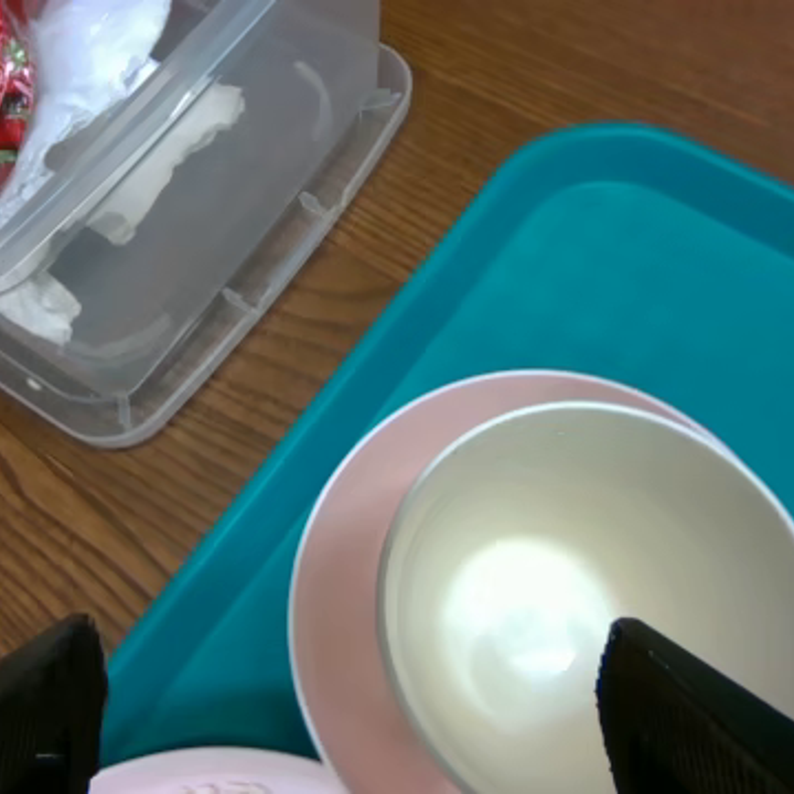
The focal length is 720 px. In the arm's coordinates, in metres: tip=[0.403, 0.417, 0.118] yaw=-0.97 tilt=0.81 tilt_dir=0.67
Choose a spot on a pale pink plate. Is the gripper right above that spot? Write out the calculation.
Pale pink plate: at (367, 742)
Spot straight below the gripper: (371, 665)
Offset right in the picture ~ -0.001 m
Offset up in the picture ~ -0.016 m
Picture right, in the arm's axes = (cos(yaw), sin(yaw)) = (cos(-0.97), sin(-0.97)) = (0.565, -0.825)
Picture up, in the arm's axes = (-sin(yaw), cos(yaw)) = (0.825, 0.565)
Move = offset right * picture right + offset up * picture up = -0.001 * (0.565, -0.825) + (-0.016) * (0.825, 0.565) = (-0.014, -0.008) m
Goal = tip + move = (0.403, 0.417) + (-0.014, -0.008) = (0.389, 0.409) m
Distance to move = sqrt((-0.014)**2 + (-0.008)**2) = 0.016 m
Lined up (within 0.02 m)? 0.016 < 0.02, so yes
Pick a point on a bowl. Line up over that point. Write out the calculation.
Bowl: at (616, 484)
Spot straight below the gripper: (371, 665)
Offset right in the picture ~ 0.055 m
Offset up in the picture ~ 0.038 m
Picture right, in the arm's axes = (cos(yaw), sin(yaw)) = (cos(-0.97), sin(-0.97)) = (0.565, -0.825)
Picture up, in the arm's axes = (-sin(yaw), cos(yaw)) = (0.825, 0.565)
Move = offset right * picture right + offset up * picture up = 0.055 * (0.565, -0.825) + 0.038 * (0.825, 0.565) = (0.062, -0.024) m
Goal = tip + move = (0.403, 0.417) + (0.062, -0.024) = (0.465, 0.393) m
Distance to move = sqrt(0.062**2 + (-0.024)**2) = 0.066 m
Already lined up (within 0.02 m)? 0.066 >= 0.02, so no
